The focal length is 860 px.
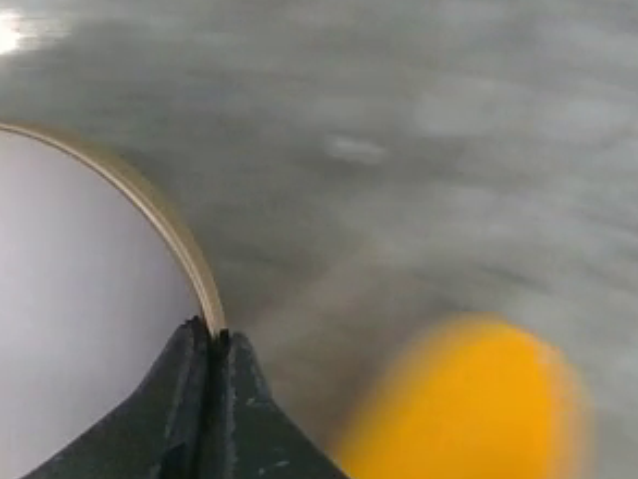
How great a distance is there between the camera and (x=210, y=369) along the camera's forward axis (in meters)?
0.122

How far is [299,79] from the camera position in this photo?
222 mm

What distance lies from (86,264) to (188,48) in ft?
0.279

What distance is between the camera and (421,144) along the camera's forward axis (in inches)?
9.26

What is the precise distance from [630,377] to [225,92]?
0.502 feet

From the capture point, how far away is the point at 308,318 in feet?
0.766

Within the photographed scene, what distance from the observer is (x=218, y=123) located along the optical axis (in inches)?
8.54

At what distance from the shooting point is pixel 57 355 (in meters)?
0.151

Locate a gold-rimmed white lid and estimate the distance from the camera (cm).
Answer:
(5,297), 15.0 cm

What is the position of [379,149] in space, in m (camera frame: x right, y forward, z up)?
(0.016, 0.232, 0.024)

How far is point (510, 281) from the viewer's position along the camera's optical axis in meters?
0.251

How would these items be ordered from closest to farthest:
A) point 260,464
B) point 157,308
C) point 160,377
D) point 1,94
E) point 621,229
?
point 260,464, point 160,377, point 157,308, point 1,94, point 621,229

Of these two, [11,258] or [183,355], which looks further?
[11,258]

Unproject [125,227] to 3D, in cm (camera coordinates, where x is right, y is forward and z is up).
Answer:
(-3.3, 14.1, 0.2)

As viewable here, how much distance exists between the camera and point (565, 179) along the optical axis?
0.822 ft

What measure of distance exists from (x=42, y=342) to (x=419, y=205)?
120 mm

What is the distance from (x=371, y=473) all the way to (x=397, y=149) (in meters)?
0.089

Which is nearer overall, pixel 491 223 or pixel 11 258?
pixel 11 258
